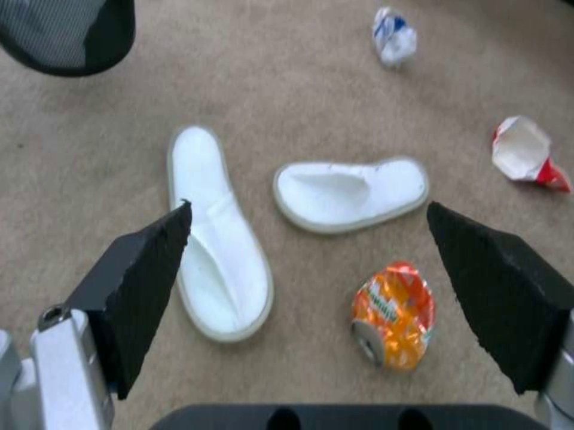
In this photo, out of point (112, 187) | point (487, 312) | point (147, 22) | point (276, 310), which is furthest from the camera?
point (147, 22)

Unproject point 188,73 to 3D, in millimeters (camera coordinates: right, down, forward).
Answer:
(-201, -215, 576)

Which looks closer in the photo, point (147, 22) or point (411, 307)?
point (411, 307)

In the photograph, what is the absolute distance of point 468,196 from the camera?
0.51 metres

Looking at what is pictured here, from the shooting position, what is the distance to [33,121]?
1.524 feet

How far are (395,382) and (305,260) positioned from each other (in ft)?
0.53

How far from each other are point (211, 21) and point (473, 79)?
66.5 centimetres

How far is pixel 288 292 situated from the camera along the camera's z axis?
1.252 ft

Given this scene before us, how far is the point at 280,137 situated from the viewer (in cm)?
52.1

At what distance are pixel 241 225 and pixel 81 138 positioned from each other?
0.30 meters

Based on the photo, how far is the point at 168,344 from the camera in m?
0.33

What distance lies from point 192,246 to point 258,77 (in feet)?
1.14

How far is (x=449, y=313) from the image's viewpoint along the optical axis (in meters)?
0.40

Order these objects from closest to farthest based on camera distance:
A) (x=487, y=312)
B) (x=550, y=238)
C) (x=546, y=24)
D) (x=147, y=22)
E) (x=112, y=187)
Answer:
(x=487, y=312) → (x=112, y=187) → (x=550, y=238) → (x=147, y=22) → (x=546, y=24)

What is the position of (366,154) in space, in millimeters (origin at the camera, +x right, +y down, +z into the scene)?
(148, -84, 531)

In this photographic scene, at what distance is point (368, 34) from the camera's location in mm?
756

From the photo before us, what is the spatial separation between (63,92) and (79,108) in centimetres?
4.8

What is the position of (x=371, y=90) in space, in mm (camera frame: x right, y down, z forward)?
(186, -207, 632)

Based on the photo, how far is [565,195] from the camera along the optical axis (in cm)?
55.0

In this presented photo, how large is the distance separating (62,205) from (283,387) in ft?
1.18

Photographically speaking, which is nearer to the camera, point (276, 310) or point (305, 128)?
point (276, 310)

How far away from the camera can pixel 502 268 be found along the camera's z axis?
8.4 centimetres
